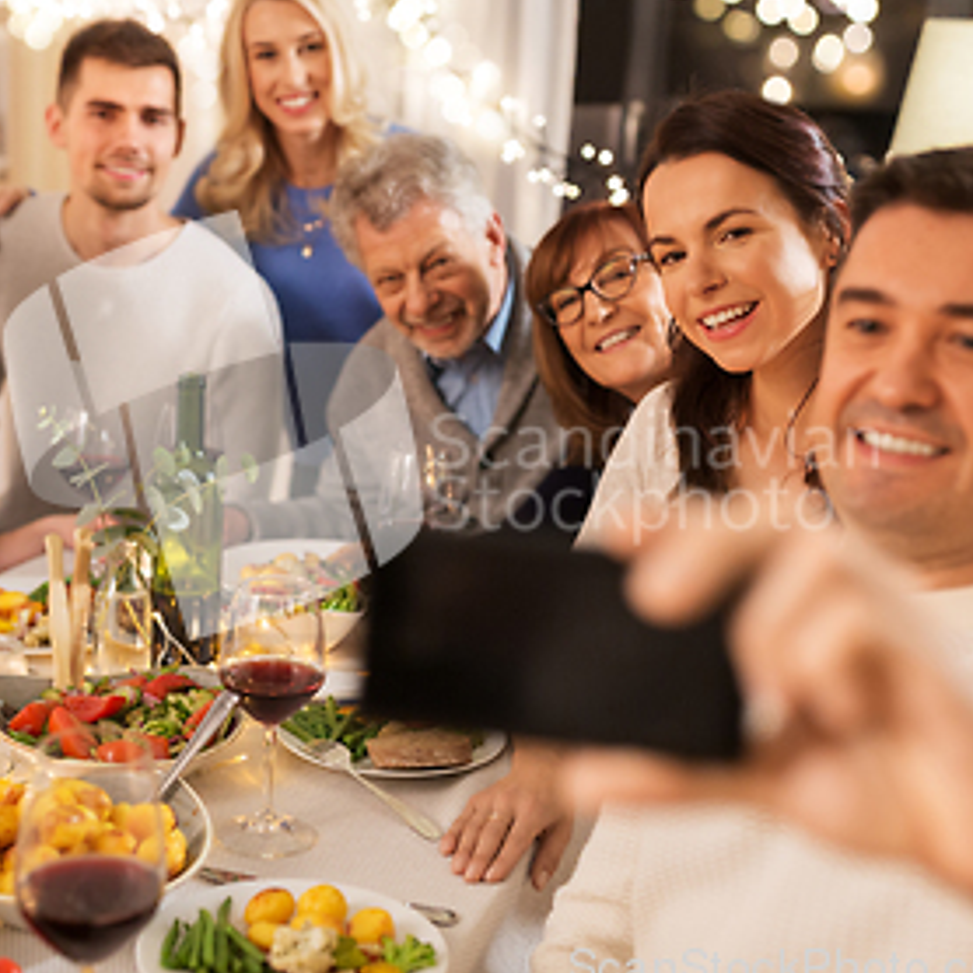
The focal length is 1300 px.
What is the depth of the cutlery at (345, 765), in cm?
124.0
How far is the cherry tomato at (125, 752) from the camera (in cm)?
111.5
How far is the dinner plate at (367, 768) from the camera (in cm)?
127.8
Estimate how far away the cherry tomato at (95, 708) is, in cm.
123.3
